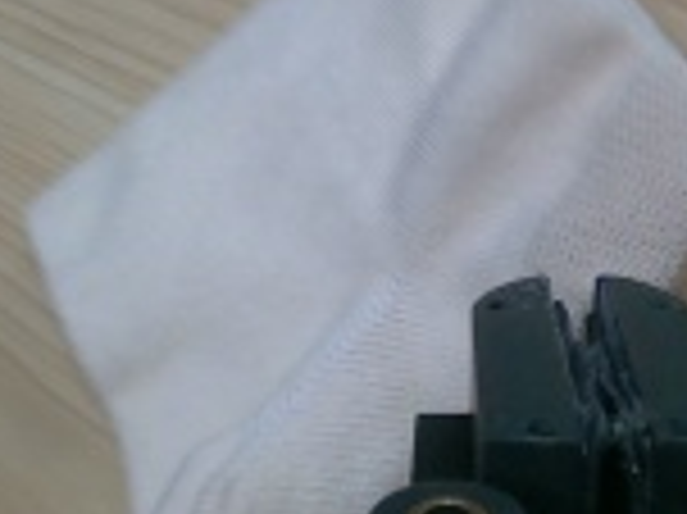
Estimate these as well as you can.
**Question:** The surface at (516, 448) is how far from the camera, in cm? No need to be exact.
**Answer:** Maybe 7 centimeters.

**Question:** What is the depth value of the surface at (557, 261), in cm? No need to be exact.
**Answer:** Somewhere near 12 centimeters.

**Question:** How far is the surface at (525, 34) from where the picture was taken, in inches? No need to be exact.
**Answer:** 6 inches, roughly.

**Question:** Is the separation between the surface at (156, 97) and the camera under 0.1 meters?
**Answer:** no

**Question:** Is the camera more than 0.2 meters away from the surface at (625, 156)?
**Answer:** no

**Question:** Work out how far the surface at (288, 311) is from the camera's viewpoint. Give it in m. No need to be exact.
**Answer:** I'd say 0.13 meters.

